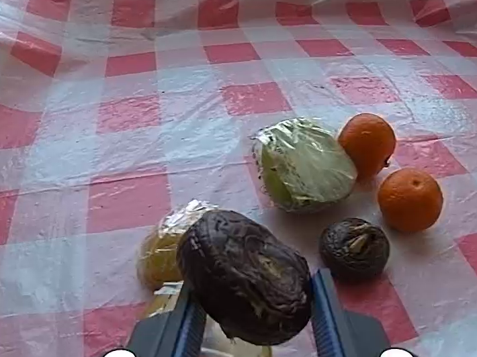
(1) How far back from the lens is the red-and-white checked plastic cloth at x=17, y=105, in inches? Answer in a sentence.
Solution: The camera is separated from the red-and-white checked plastic cloth at x=17, y=105 by 13.5 inches.
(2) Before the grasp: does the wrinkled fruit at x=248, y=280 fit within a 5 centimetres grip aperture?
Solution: yep
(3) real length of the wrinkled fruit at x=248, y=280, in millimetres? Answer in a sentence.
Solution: Physically, the wrinkled fruit at x=248, y=280 is about 40 millimetres in length.
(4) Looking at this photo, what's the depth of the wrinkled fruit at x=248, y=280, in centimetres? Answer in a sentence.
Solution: The wrinkled fruit at x=248, y=280 is at a depth of 10.2 centimetres.
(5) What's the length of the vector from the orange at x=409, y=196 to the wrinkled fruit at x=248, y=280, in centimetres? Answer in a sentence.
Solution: The distance of the orange at x=409, y=196 from the wrinkled fruit at x=248, y=280 is about 16.3 centimetres.
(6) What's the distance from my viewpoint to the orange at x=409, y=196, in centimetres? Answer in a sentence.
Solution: The z-distance from the camera to the orange at x=409, y=196 is 23.6 centimetres.
